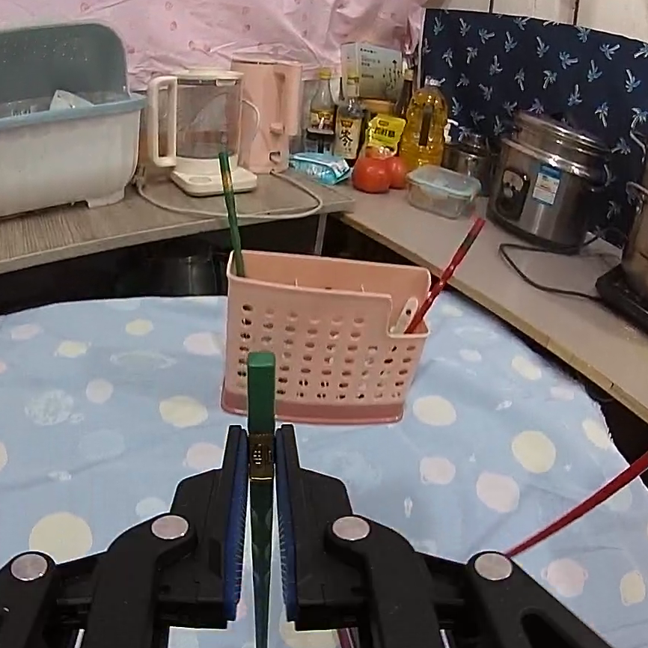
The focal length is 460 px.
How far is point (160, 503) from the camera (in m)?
0.348
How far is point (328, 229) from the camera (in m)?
0.941
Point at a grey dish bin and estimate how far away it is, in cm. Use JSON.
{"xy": [21, 147], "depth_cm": 58.6}
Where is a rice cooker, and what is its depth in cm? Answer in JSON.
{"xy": [548, 185], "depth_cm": 76.3}
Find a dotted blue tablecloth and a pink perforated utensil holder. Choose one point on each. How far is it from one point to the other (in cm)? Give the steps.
Dotted blue tablecloth: pixel (81, 424), depth ≈ 41.1 cm
Pink perforated utensil holder: pixel (324, 346), depth ≈ 40.1 cm
Difference across the image ≈ 24.1 cm
Depth difference = 41.1 − 40.1 = 1.0 cm
Total distance = √(difference across the image² + depth difference²) = √(24.1² + 1.0²) = 24.1 cm
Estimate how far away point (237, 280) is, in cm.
37.7
